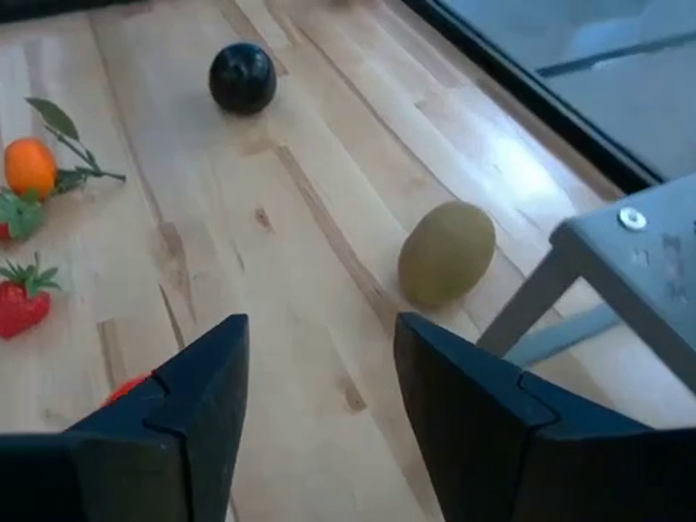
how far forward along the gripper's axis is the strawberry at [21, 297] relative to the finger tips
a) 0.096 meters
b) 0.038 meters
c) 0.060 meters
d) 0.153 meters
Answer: d
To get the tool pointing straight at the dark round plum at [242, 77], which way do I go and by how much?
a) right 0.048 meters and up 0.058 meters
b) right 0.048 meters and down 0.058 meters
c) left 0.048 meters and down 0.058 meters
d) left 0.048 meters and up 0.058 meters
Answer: d
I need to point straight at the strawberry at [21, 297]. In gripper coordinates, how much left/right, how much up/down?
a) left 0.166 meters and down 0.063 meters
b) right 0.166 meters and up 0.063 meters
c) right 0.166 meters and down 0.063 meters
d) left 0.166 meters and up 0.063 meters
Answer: a
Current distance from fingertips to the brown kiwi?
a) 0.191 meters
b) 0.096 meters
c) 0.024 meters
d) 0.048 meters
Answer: a
